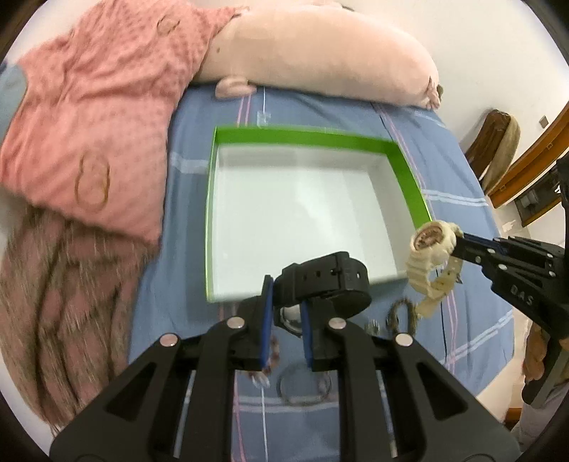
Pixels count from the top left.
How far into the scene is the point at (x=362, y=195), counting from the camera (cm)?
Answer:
33.2
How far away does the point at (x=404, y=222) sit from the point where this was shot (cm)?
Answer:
29.9
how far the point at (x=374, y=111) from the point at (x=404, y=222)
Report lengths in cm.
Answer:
32.2
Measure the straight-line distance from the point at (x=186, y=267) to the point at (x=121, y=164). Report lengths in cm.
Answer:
14.6
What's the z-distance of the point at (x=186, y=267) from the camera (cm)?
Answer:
24.4
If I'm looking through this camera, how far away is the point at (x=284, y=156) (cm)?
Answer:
31.2
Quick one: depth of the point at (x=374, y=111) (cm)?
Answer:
45.6
